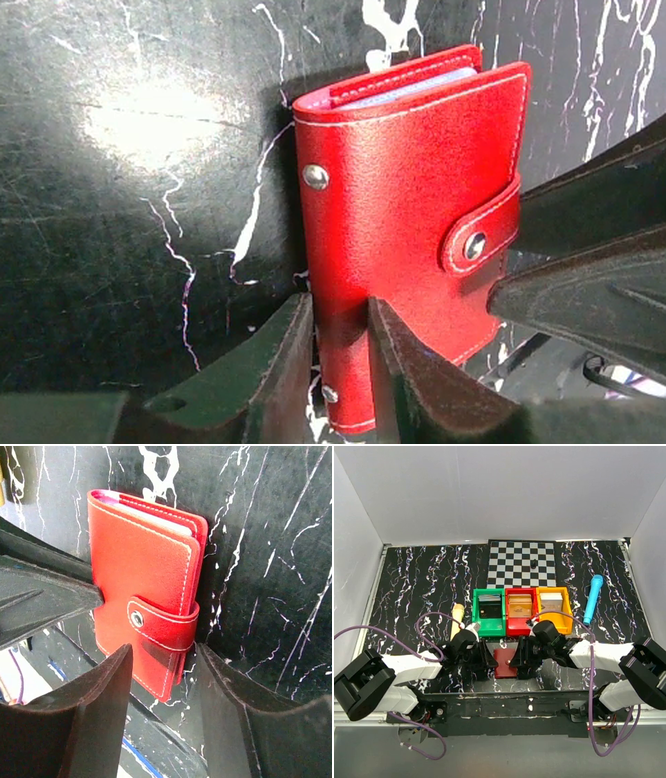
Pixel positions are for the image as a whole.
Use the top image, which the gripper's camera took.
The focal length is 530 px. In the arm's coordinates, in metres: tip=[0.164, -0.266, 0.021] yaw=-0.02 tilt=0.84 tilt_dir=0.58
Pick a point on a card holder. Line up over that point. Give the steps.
Card holder: pixel (401, 187)
Spot straight below the gripper: (337, 309)
Offset right in the image ≈ 0.011 m
Offset up in the image ≈ 0.036 m
Image right, in the arm's axes = (cos(yaw), sin(yaw)) = (cos(-0.02), sin(-0.02)) = (1.000, -0.020)
Image up, in the arm's axes = (-sin(yaw), cos(yaw)) = (0.020, 1.000)
Move = offset right × image right + offset up × image up = 0.011 × (1.000, -0.020) + 0.036 × (0.020, 1.000) = (0.012, 0.036) m
Goal = tip + move = (0.164, -0.266) + (0.012, 0.036) = (0.176, -0.230) m
Length of the move = √(0.012² + 0.036²) = 0.038 m
Lined up before moving (within 0.02 m)? 0.038 ≥ 0.02, so no
